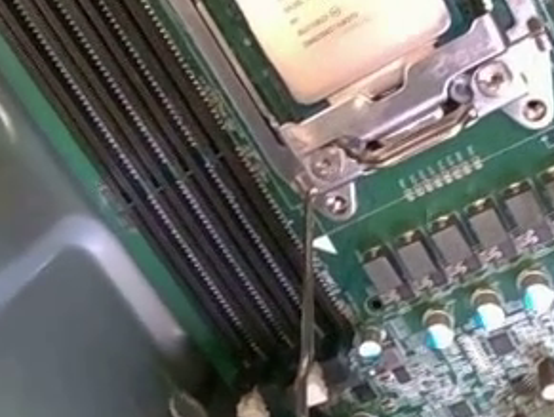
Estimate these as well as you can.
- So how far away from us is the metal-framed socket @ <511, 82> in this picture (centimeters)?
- Close to 17.4 centimeters.
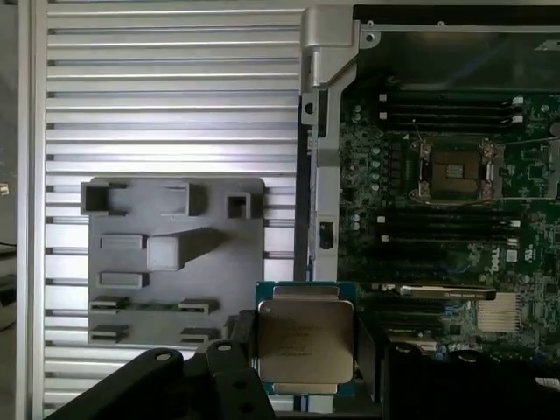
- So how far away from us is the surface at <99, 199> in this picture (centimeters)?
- Close to 41.0 centimeters.
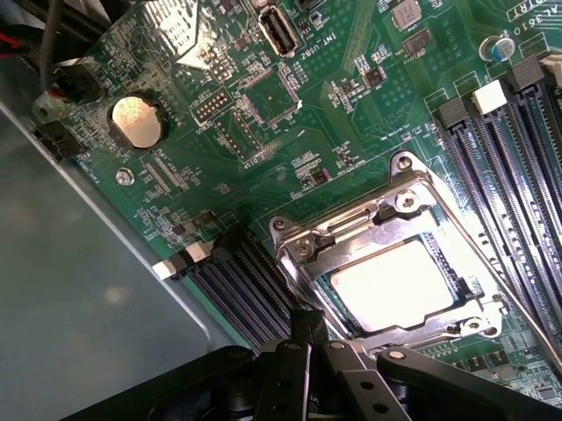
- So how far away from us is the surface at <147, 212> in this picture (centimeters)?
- Close to 15.8 centimeters.
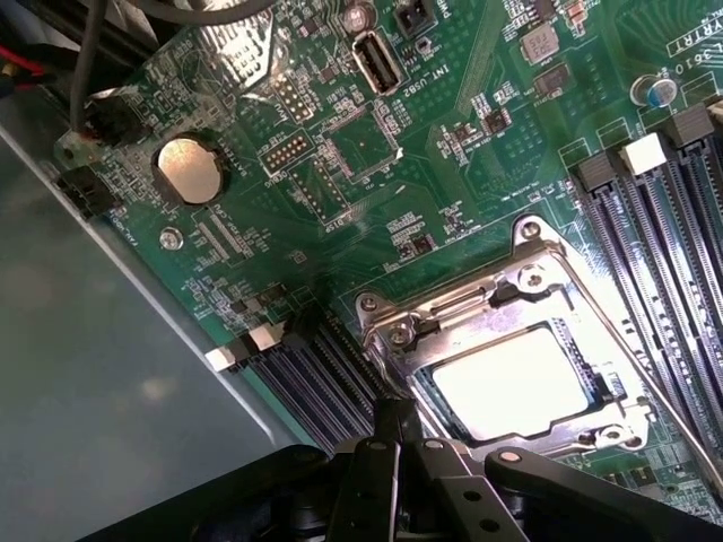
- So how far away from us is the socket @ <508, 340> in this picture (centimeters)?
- Close to 14.0 centimeters.
